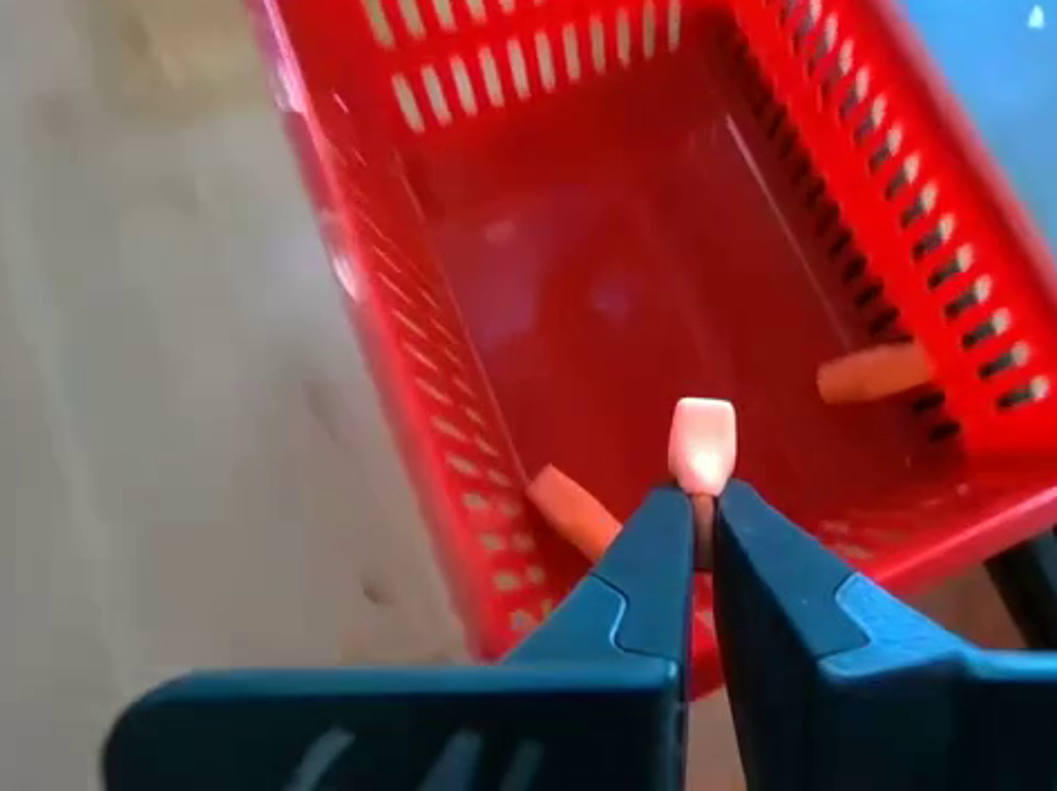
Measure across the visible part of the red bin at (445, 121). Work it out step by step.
Physical size: about 11.6 cm
Opposite edges: (371, 365), (982, 150)
Size in the image = sqrt((982 - 371)^2 + (365 - 150)^2) = 648 px
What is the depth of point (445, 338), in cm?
15.4
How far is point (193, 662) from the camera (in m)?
0.153
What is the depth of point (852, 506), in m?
0.171
